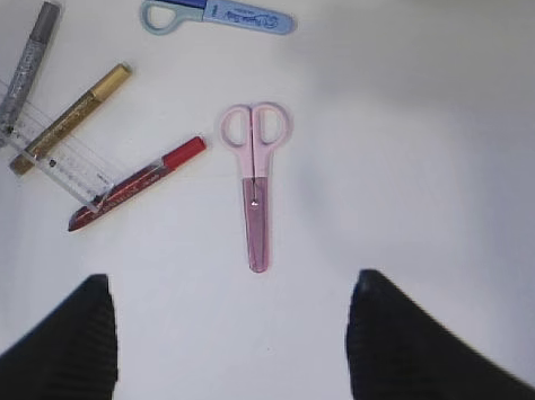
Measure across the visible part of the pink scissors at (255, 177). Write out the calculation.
Real size ≈ 12.3 cm
Edge pixels: (255, 105), (255, 272)
Apparent size = 272 - 105 = 167 px
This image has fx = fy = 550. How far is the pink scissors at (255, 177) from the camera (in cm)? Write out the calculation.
Distance from the camera = focal length · real size / apparent size = 550 · 12.3 / 167 = 40.5 cm
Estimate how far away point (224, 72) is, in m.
0.420
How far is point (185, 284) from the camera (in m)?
0.423
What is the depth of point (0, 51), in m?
0.487
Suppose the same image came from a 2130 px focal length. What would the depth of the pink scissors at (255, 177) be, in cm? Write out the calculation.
Distance from the camera = focal length · real size / apparent size = 2130 · 12.3 / 167 = 156.9 cm
